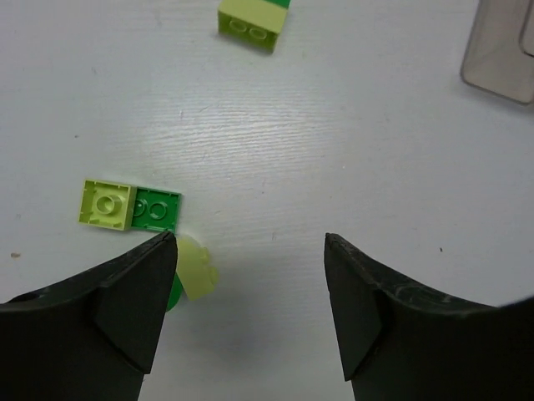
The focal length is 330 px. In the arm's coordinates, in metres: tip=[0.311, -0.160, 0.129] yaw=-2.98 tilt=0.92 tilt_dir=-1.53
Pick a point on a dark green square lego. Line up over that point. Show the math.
Dark green square lego: pixel (156, 208)
Where the gripper would land: (232, 228)
Error right in the image ≈ -0.058 m
Error up in the image ≈ 0.016 m
Image right, in the arm's axes = (cos(yaw), sin(yaw)) = (cos(-2.98), sin(-2.98)) = (-0.987, -0.161)
Image up, in the arm's axes = (-sin(yaw), cos(yaw)) = (0.161, -0.987)
Move = error right × image right + error up × image up = -0.058 × (-0.987, -0.161) + 0.016 × (0.161, -0.987) = (0.060, -0.006) m
Target = tip + move = (0.311, -0.160) + (0.060, -0.006) = (0.371, -0.166) m
Distance to move = √(0.060² + (-0.006)²) = 0.060 m
Lined up before the move (within 0.02 m)? 0.060 ≥ 0.02, so no
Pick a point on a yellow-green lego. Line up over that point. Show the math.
Yellow-green lego: pixel (254, 21)
Where the gripper would land: (232, 228)
Error right in the image ≈ 0.012 m
Error up in the image ≈ 0.149 m
Image right, in the arm's axes = (cos(yaw), sin(yaw)) = (cos(-2.98), sin(-2.98)) = (-0.987, -0.161)
Image up, in the arm's axes = (-sin(yaw), cos(yaw)) = (0.161, -0.987)
Move = error right × image right + error up × image up = 0.012 × (-0.987, -0.161) + 0.149 × (0.161, -0.987) = (0.012, -0.149) m
Target = tip + move = (0.311, -0.160) + (0.012, -0.149) = (0.323, -0.309) m
Distance to move = √(0.012² + (-0.149)²) = 0.149 m
Lined up before the move (within 0.02 m)? 0.149 ≥ 0.02, so no
